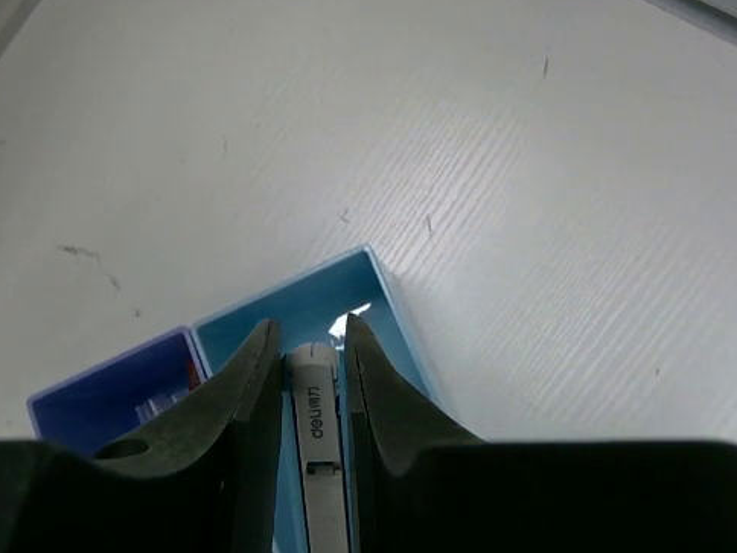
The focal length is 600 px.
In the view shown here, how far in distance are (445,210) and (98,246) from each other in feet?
0.60

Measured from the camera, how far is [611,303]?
10.56 inches

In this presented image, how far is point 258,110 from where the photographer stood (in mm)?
307

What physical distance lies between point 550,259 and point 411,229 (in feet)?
0.21

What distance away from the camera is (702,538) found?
0.104 ft

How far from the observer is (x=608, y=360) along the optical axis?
0.872 feet

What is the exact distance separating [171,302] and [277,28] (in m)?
0.15

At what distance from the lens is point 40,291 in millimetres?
316

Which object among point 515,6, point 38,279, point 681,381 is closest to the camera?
point 681,381

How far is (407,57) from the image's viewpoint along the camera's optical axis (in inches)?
11.68

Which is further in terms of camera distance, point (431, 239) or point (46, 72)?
point (46, 72)

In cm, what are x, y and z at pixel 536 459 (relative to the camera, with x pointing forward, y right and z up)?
(3.4, 0.9, -1.0)

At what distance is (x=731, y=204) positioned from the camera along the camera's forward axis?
26.5 cm

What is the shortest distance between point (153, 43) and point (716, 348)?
316 mm

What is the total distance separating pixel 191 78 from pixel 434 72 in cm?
13.0

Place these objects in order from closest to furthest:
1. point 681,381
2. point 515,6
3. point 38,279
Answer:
point 681,381
point 515,6
point 38,279

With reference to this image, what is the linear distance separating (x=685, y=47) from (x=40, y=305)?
1.133 feet

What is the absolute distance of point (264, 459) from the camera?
0.09m

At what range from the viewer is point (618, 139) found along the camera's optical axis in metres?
0.28

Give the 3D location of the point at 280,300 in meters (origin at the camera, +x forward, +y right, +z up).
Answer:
(0.237, -0.035, -0.009)

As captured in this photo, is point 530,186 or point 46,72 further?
point 46,72

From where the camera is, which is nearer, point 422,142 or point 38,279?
point 422,142

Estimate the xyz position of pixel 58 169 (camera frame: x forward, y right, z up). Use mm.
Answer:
(323, -172, 59)
